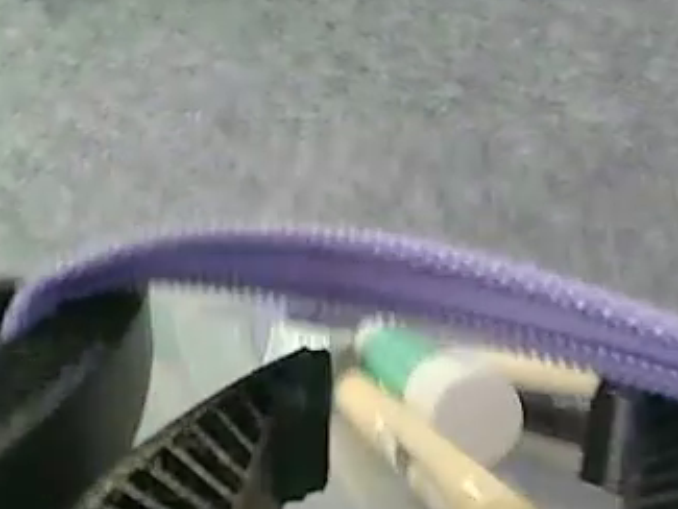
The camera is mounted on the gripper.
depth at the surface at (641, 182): 0.331 metres
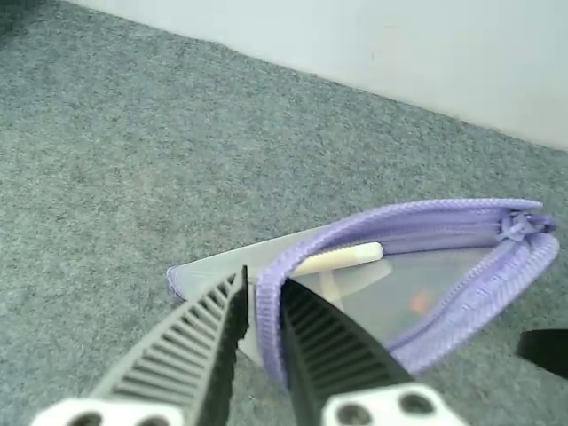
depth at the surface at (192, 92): 0.386 metres
